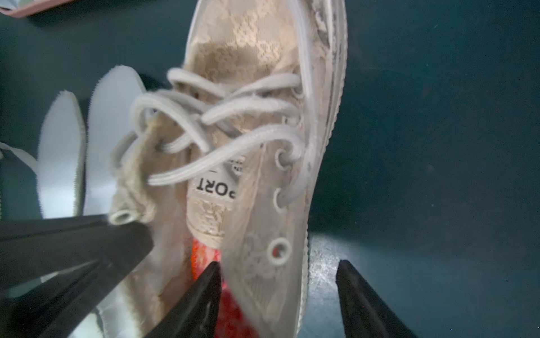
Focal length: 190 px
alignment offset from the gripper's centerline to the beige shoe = Left by 24 millimeters / up by 48 millimeters
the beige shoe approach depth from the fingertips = 13 millimeters
